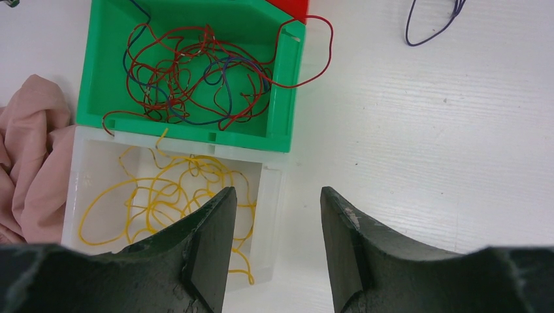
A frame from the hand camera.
Is 8.7 cm more than the distance from the fingertips to the white bin at (x=97, y=171)? Write 1 for yes and 0 for no. 0
Is 45 cm more than the distance from the fingertips to the pink garment at (x=37, y=133)? Write 1 for yes and 0 for no. 1
